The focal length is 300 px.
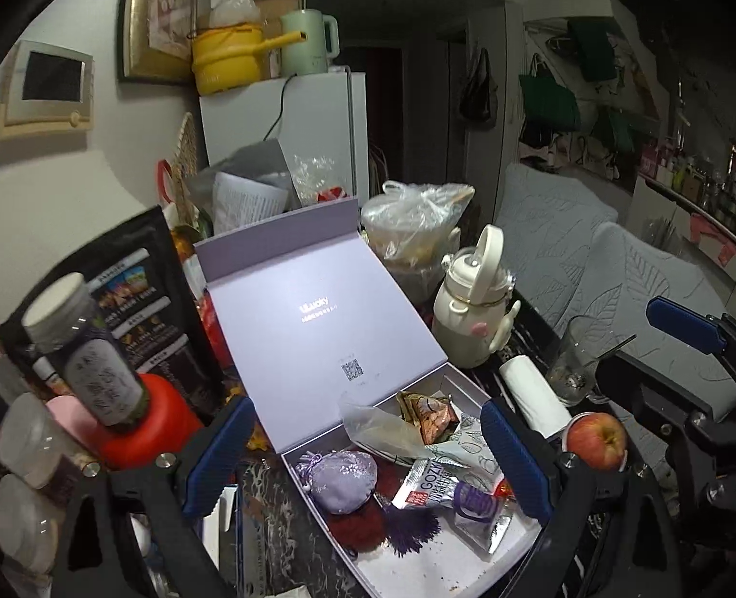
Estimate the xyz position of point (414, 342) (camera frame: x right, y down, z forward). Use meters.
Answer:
(0.055, 0.051, 0.347)

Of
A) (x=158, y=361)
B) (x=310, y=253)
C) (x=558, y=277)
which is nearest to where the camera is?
(x=158, y=361)

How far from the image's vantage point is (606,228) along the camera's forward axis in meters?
0.410

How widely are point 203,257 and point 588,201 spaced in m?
0.866

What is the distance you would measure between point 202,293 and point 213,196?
0.175 metres

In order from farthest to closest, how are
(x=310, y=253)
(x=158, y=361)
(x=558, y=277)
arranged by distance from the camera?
1. (x=558, y=277)
2. (x=310, y=253)
3. (x=158, y=361)

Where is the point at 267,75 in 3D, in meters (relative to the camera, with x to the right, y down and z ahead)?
(-0.318, -0.729, 0.715)

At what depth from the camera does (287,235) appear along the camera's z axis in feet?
1.185

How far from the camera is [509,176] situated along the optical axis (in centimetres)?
83.1

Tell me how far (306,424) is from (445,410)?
0.146m

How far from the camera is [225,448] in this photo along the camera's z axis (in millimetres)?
82

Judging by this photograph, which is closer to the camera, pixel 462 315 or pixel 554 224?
pixel 462 315

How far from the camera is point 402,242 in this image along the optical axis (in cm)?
40.3

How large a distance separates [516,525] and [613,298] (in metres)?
0.435

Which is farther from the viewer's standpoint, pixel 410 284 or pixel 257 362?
pixel 410 284

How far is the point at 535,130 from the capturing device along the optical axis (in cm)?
142.0

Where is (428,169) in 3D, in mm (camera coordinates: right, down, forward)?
(703, -1513, 3159)

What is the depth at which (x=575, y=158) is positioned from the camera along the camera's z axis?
1.641m

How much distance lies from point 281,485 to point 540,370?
0.397 metres

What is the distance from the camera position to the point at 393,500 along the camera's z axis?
22.6cm

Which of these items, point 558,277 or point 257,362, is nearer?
point 257,362

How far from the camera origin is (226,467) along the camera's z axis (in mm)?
80

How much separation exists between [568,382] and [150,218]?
513 mm
